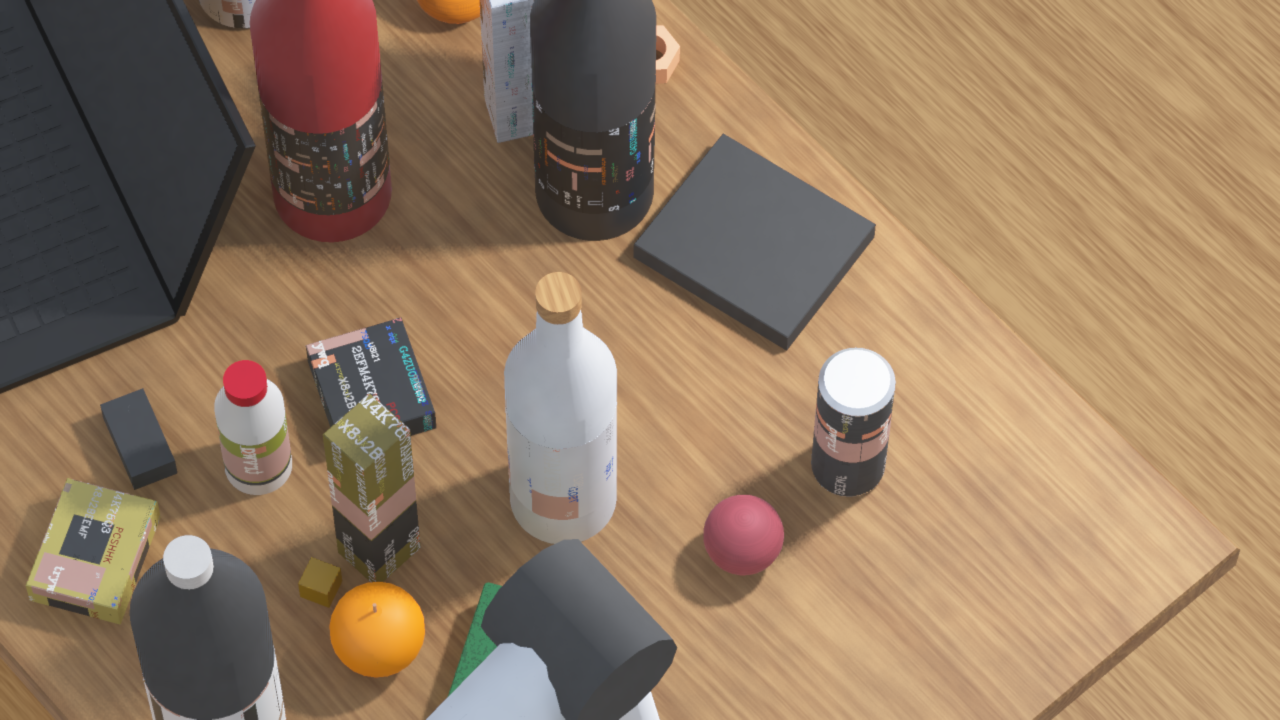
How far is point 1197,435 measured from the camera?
404.2 cm

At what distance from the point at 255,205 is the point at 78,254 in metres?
0.136

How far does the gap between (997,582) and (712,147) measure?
39.7cm

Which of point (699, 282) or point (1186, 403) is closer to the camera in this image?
point (699, 282)

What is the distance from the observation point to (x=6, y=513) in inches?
121.58

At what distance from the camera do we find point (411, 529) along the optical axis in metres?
3.039

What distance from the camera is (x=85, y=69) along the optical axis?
3.203m

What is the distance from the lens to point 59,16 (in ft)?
10.581

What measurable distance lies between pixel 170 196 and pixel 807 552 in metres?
0.523

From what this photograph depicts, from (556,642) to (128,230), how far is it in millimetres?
852

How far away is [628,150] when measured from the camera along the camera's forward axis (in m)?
3.095

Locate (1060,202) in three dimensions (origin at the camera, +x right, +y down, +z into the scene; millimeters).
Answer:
(402, -151, 4159)

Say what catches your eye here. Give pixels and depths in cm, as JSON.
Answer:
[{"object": "can", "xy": [852, 421], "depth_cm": 299.0}, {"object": "box", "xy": [754, 241], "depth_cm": 317.1}]

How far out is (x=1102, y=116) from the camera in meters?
4.205

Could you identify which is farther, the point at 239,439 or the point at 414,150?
the point at 414,150

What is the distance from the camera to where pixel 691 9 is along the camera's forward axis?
4260 millimetres

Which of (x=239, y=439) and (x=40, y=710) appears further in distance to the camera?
(x=40, y=710)

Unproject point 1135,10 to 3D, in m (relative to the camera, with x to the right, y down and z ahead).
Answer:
(0.486, -0.343, 4.262)
